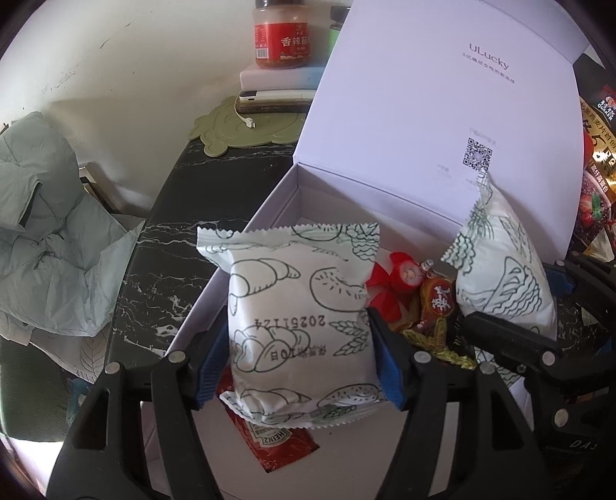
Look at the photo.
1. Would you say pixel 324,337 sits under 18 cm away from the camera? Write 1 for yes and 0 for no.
1
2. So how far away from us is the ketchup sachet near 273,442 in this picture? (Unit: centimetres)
About 10.4 cm.
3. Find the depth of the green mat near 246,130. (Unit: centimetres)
About 26.2 cm.
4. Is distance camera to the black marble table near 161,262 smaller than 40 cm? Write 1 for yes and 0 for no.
1
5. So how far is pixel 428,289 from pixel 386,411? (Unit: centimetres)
About 8.3 cm.
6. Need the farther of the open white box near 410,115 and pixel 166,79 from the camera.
Pixel 166,79.
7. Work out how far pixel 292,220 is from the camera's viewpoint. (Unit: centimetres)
About 17.5 cm.
